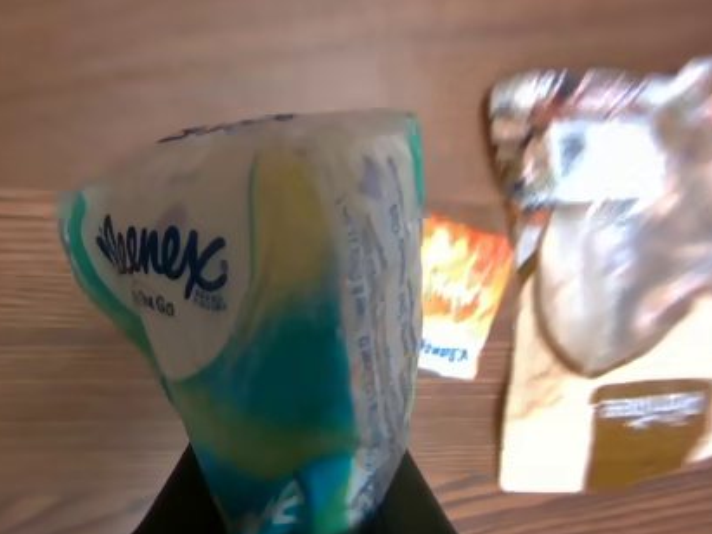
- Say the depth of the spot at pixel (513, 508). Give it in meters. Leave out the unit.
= 0.345
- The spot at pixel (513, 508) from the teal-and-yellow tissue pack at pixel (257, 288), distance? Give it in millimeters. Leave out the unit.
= 332
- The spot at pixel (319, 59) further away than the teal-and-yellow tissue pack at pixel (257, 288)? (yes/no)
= yes
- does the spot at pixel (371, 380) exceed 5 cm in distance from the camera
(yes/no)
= yes
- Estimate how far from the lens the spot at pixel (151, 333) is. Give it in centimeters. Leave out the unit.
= 6.6
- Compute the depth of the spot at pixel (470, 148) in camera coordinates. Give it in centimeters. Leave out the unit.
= 31.4
